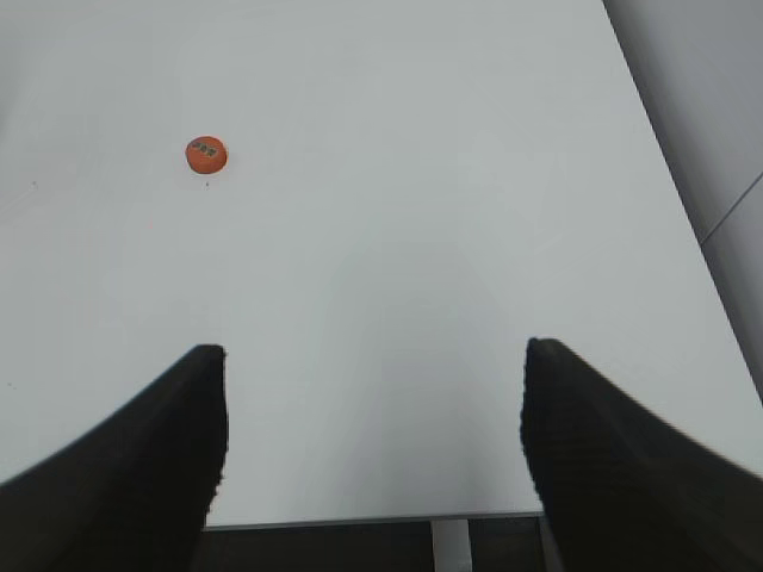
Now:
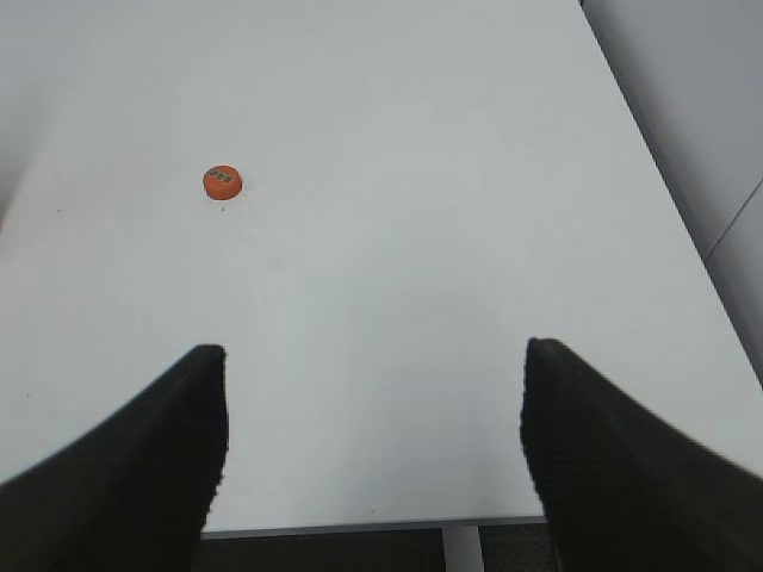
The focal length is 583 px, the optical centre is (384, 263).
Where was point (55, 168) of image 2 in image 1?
[26, 137]
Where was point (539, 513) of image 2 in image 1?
[535, 510]
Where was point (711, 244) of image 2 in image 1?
[710, 227]
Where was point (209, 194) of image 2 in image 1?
[192, 168]
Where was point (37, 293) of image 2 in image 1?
[12, 276]
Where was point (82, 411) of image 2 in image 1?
[64, 403]
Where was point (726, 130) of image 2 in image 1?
[733, 111]
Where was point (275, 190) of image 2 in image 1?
[262, 165]
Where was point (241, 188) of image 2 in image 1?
[225, 162]
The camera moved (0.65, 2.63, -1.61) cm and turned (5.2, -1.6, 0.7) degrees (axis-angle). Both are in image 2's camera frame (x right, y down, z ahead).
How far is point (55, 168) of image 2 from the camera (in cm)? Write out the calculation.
Same point in image 1: (26, 137)
Lens distortion: small
With the camera's turn undone = (26, 137) rotated by (-5.2, 1.6, -0.7) degrees = (52, 197)
Disparity in y = 197 − 168 = 29 px
Pixels from centre = 197 − 263 = -66 px
Depth = (focal length × move down − pixels from centre × move ahead) / disparity = (583 × 2.63 − (-66) × (-1.61)) / 29 = (1533.29 − 106.26) / 29 = 1427.03 / 29 = 49.2 cm
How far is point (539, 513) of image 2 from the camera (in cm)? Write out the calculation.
Same point in image 1: (535, 510)
Lens distortion: small
With the camera's turn undone = (535, 510) rotated by (-5.2, 1.6, -0.7) degrees = (563, 575)
Disparity in y = 575 − 513 = 62 px
Pixels from centre = 575 − 263 = 312 px
Depth = (focal length × move down − pixels from centre × move ahead) / disparity = (583 × 2.63 − 312 × (-1.61)) / 62 = (1533.29 − (-502.32)) / 62 = 2035.61 / 62 = 32.8 cm
